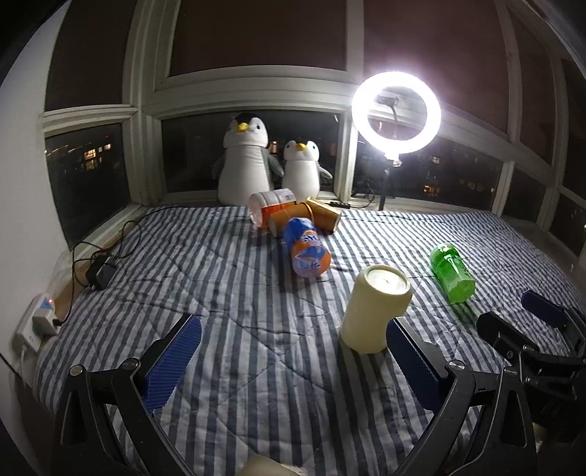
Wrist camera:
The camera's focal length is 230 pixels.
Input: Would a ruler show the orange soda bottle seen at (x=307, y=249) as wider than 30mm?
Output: yes
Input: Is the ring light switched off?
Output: No, the ring light is glowing brightly.
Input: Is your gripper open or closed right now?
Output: The gripper is open.
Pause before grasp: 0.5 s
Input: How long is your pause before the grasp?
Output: 0.5 s
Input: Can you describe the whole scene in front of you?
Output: A surface covered with striped grey fabric sits in front of large white-framed windows, with dark night outside. Several toy-like bottles and a cream-coloured cup-shaped object lie on the fabric, and two penguin plush toys stand near the windows beside a lit ring light. Black gripper parts show along the bottom and right of the view.
